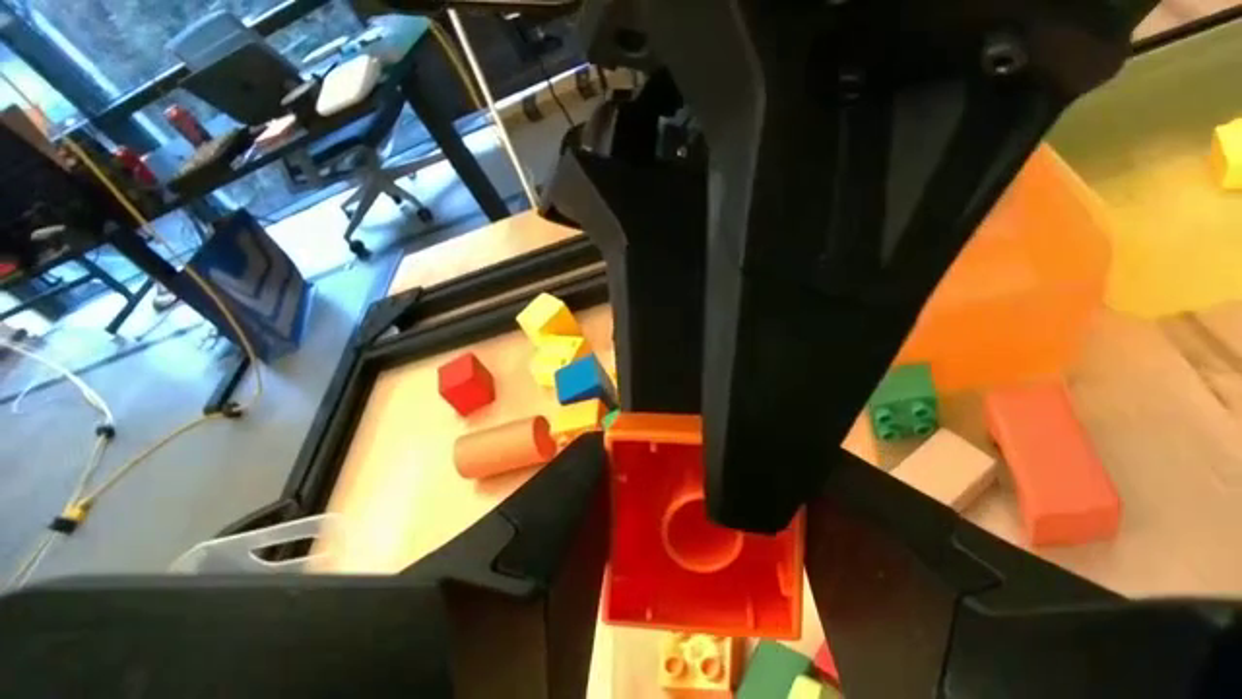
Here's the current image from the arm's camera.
### If the orange block located at (1068, 494) shifted slightly left in the frame, would the horizontal distance between the orange block located at (1068, 494) and the yellow block located at (546, 319) shrink?
yes

### If someone looked at this image through the back of the sheet, on which side of the red block located at (468, 389) would they see the orange block located at (1068, 494), left or right?
left

### If a scanner read this picture from top to bottom, which of the orange block located at (1068, 494) or the yellow block located at (546, 319) would get scanned last?
the orange block

### For an observer way out past the orange block located at (1068, 494) and the yellow block located at (546, 319), facing the camera, which would be the foreground object, the yellow block located at (546, 319) or the orange block located at (1068, 494)?
the yellow block

